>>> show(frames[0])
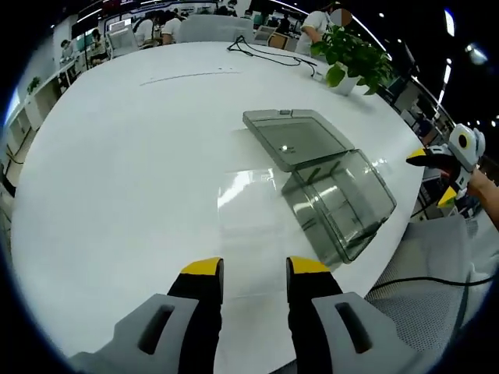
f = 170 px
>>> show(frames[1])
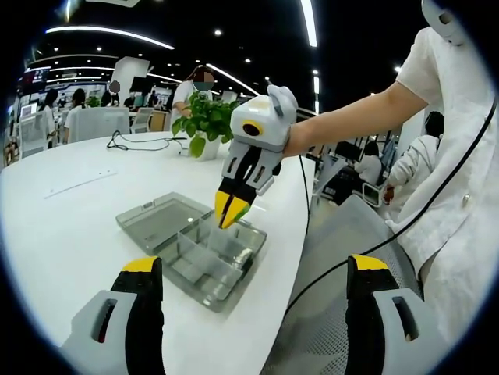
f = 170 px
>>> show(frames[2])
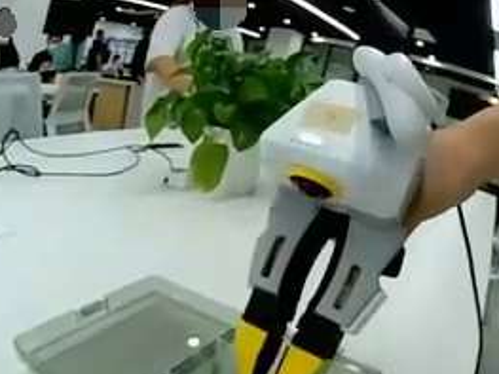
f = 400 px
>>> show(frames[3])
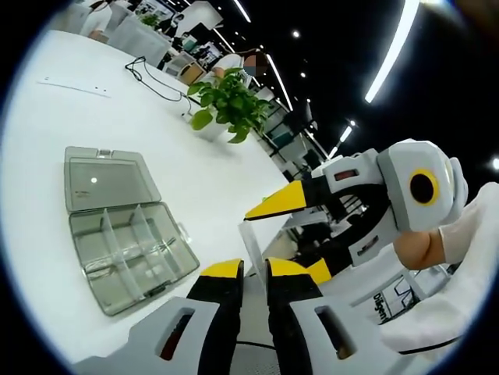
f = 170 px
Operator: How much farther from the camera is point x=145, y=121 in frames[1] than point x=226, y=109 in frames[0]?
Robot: 204.0cm
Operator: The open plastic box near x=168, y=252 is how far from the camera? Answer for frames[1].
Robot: 20.5cm
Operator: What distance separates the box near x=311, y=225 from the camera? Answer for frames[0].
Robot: 16.1cm
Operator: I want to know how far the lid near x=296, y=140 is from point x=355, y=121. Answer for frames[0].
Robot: 33.1cm
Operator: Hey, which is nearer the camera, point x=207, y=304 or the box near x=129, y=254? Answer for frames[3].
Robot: point x=207, y=304
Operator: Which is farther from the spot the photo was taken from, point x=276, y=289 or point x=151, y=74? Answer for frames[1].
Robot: point x=151, y=74
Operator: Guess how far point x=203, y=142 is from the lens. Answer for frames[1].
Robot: 64.3cm
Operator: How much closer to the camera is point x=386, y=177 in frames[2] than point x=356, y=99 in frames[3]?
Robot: 271.3cm
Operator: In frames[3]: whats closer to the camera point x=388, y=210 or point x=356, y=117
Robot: point x=388, y=210
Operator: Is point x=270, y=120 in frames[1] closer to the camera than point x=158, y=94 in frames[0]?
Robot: yes
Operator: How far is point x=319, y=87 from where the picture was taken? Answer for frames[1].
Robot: 411.4cm
